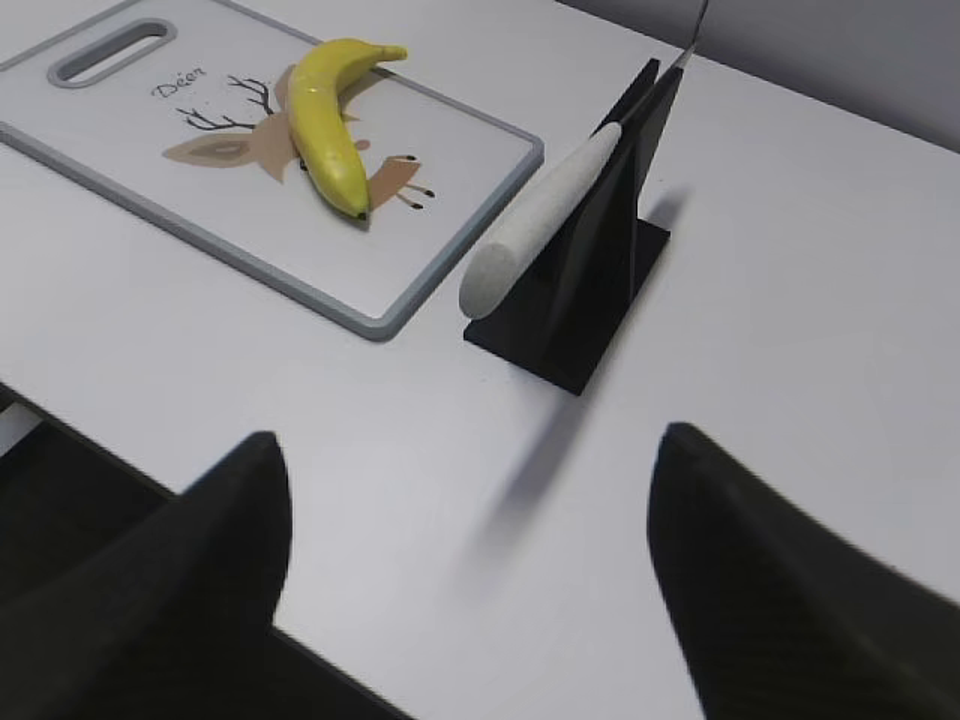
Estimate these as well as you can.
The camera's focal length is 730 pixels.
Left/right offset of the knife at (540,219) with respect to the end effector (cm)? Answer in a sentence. The TCP must translate sideways to align with the knife at (540,219), by 2.9cm to the right.
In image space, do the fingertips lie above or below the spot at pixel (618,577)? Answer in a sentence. The fingertips appear above the spot at pixel (618,577) in the shot.
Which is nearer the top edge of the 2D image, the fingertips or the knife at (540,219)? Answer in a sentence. The knife at (540,219) is closer to the top edge than the fingertips.
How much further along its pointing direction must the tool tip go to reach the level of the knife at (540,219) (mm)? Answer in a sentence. In the gripper's forward direction, the gap from the tips to the knife at (540,219) measures 181mm.
